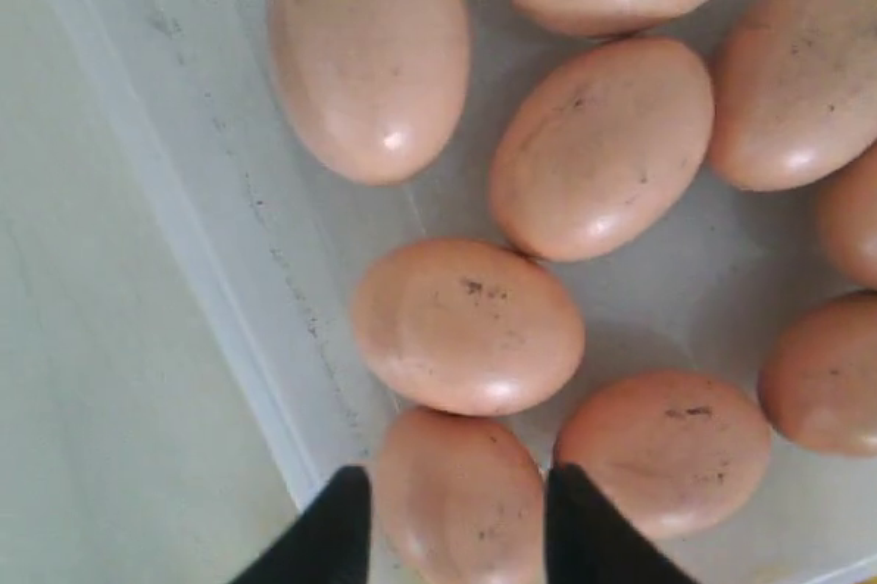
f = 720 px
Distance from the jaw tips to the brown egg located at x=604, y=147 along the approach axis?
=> about 2.2 inches
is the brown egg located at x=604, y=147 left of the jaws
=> no
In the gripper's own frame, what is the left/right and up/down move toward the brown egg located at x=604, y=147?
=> right 1.2 inches and up 2.1 inches
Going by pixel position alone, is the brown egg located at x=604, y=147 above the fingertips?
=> yes
